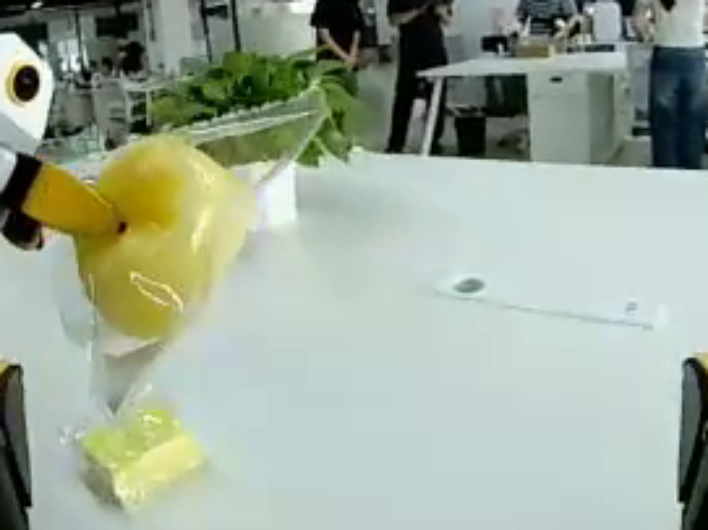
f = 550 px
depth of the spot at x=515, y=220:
90.4 centimetres
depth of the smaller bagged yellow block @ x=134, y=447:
41.8 centimetres
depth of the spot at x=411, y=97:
400.2 centimetres
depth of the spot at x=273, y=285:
79.0 centimetres
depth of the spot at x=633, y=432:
42.2 centimetres
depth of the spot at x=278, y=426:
49.9 centimetres
